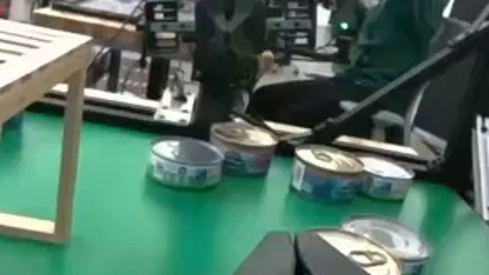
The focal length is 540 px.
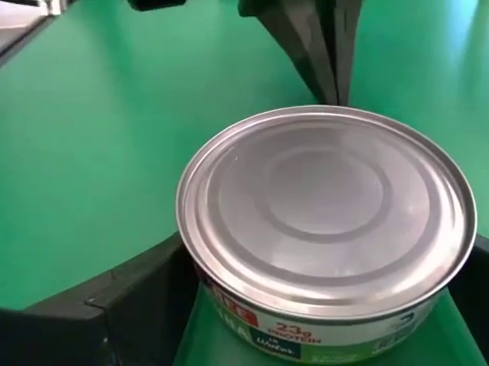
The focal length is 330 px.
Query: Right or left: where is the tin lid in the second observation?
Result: Right
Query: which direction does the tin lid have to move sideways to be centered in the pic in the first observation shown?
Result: Left
